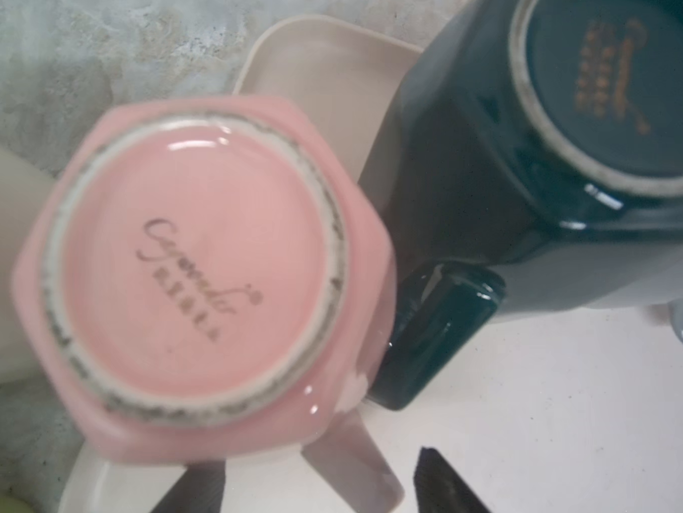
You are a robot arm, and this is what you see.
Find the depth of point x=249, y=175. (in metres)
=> Its depth is about 0.065 m.
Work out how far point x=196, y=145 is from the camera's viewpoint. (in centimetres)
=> Estimated at 6.4 cm.
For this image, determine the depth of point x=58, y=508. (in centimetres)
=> I'd say 13.7 cm.
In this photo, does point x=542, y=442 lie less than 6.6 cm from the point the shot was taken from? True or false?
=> false
